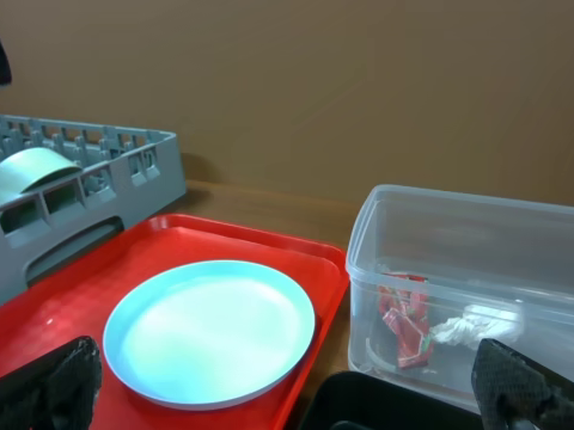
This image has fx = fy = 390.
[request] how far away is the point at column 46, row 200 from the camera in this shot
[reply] Depth: 0.429 metres.
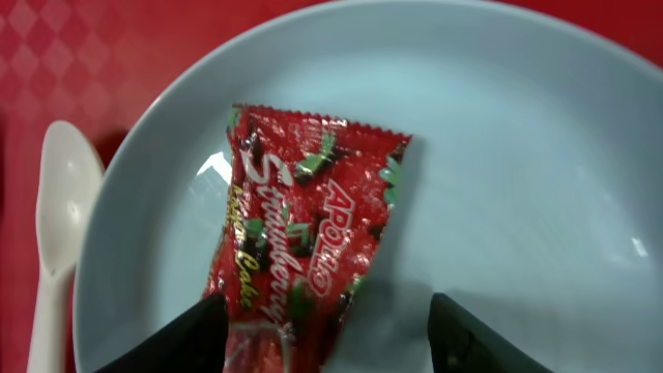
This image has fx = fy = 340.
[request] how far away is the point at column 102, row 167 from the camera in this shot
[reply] Depth: 0.121 metres.
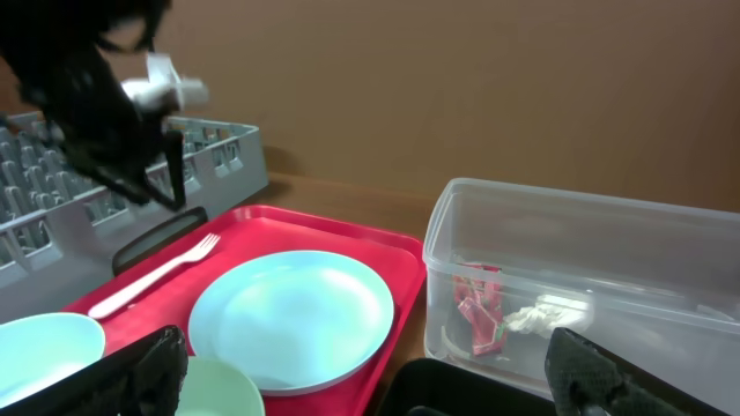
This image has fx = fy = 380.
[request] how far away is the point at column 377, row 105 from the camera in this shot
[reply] Depth: 0.601 metres.
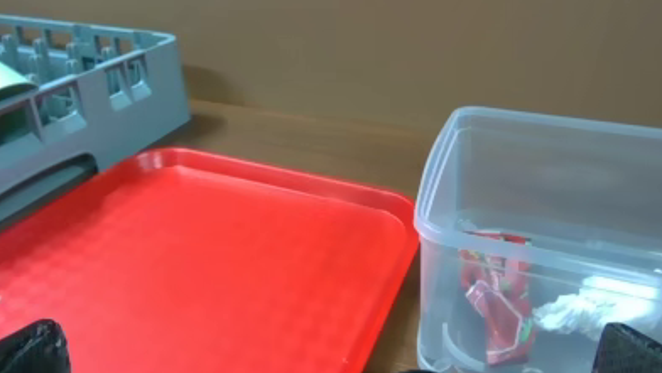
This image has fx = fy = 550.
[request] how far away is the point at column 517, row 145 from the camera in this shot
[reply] Depth: 0.409 metres.
